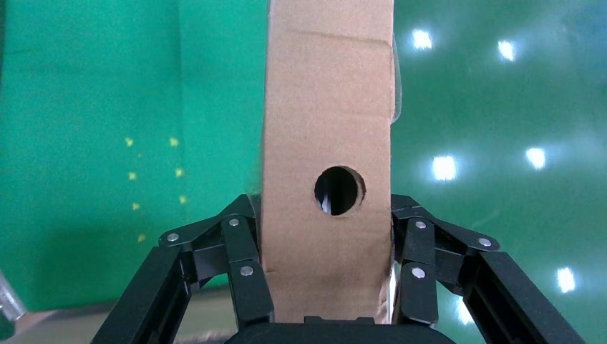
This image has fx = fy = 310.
pixel column 104, row 118 z distance from camera - 0.540 m
estimated depth of pixel column 589, row 21 - 0.923 m
pixel column 550, row 79/pixel column 125, row 56 farther from lens - Pixel column 550, row 79
